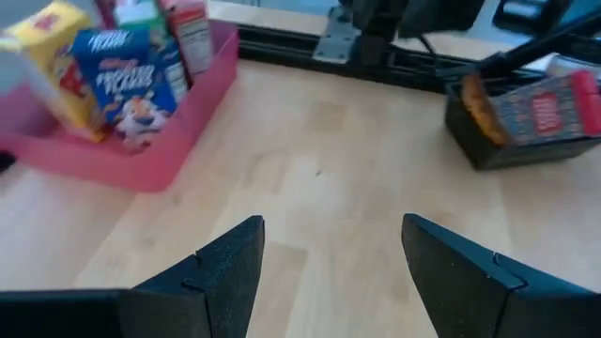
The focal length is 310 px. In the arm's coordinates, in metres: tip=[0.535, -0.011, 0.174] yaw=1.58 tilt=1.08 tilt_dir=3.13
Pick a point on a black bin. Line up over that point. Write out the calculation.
Black bin: at (512, 155)
Spot straight below the gripper: below the image
Offset right in the image ≈ 0.211 m
Offset up in the image ≈ 0.163 m
Image right, in the arm's axes = (cos(yaw), sin(yaw)) = (cos(1.58), sin(1.58)) = (-0.009, 1.000)
Image up, in the arm's axes = (-sin(yaw), cos(yaw)) = (-1.000, -0.009)
Move = offset right * image right + offset up * image up = 0.211 * (-0.009, 1.000) + 0.163 * (-1.000, -0.009) = (-0.165, 0.210) m
Goal = tip + move = (0.535, -0.011) + (-0.165, 0.210) = (0.370, 0.199) m
Length of the move = sqrt((-0.165)^2 + 0.210^2) = 0.267 m
Lined up before the move (within 0.02 m)? 0.267 >= 0.02, so no
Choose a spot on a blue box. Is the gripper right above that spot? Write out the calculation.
Blue box: at (123, 79)
Spot straight below the gripper: below the image
Offset right in the image ≈ -0.176 m
Offset up in the image ≈ 0.194 m
Image right, in the arm's axes = (cos(yaw), sin(yaw)) = (cos(1.58), sin(1.58)) = (-0.009, 1.000)
Image up, in the arm's axes = (-sin(yaw), cos(yaw)) = (-1.000, -0.009)
Move = offset right * image right + offset up * image up = -0.176 * (-0.009, 1.000) + 0.194 * (-1.000, -0.009) = (-0.192, -0.178) m
Goal = tip + move = (0.535, -0.011) + (-0.192, -0.178) = (0.343, -0.189) m
Length of the move = sqrt((-0.192)^2 + (-0.178)^2) = 0.262 m
Lined up (within 0.02 m)? 0.262 >= 0.02, so no
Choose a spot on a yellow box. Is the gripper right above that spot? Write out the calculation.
Yellow box: at (56, 56)
Spot straight below the gripper: below the image
Offset right in the image ≈ -0.244 m
Offset up in the image ≈ 0.214 m
Image right, in the arm's axes = (cos(yaw), sin(yaw)) = (cos(1.58), sin(1.58)) = (-0.009, 1.000)
Image up, in the arm's axes = (-sin(yaw), cos(yaw)) = (-1.000, -0.009)
Move = offset right * image right + offset up * image up = -0.244 * (-0.009, 1.000) + 0.214 * (-1.000, -0.009) = (-0.212, -0.246) m
Goal = tip + move = (0.535, -0.011) + (-0.212, -0.246) = (0.323, -0.257) m
Length of the move = sqrt((-0.212)^2 + (-0.246)^2) = 0.325 m
Lined up (within 0.02 m)? 0.325 >= 0.02, so no
